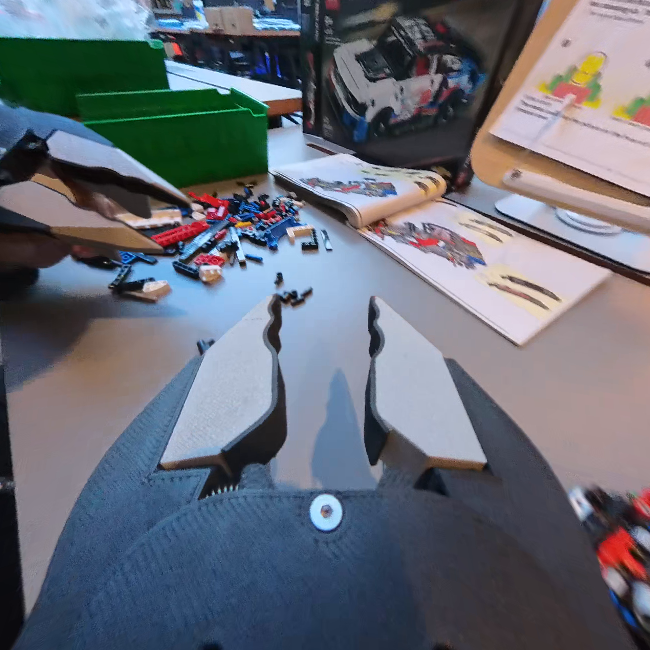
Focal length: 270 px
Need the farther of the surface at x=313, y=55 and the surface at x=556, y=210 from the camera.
The surface at x=313, y=55.
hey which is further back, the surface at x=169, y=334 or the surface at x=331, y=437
The surface at x=169, y=334.
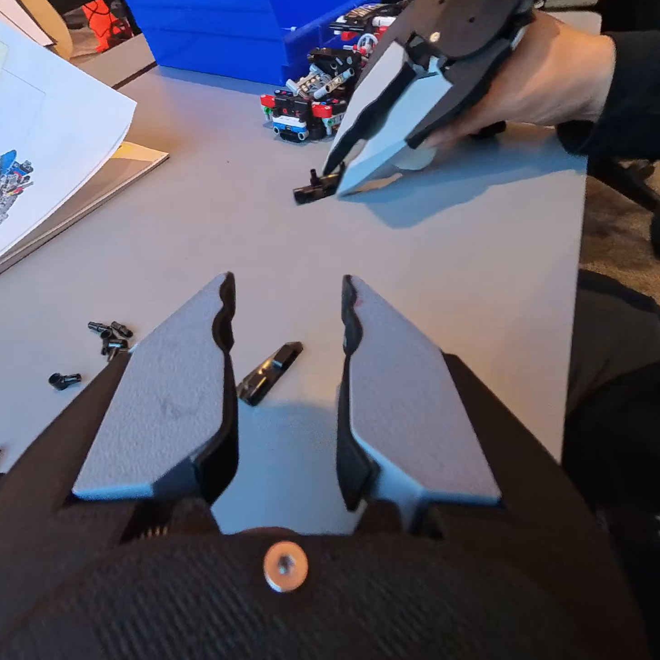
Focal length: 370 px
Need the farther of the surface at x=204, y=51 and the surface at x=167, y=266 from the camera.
The surface at x=204, y=51.
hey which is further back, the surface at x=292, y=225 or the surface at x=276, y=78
The surface at x=276, y=78.
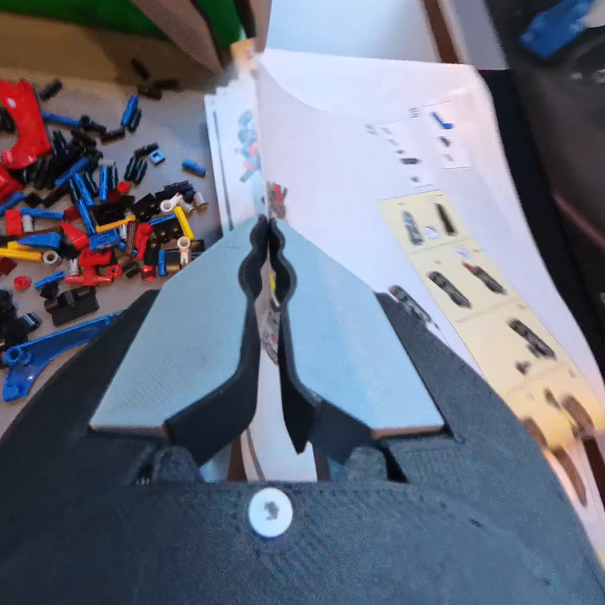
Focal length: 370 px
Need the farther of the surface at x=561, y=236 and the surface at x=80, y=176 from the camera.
The surface at x=561, y=236.
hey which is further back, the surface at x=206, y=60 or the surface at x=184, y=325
The surface at x=206, y=60.
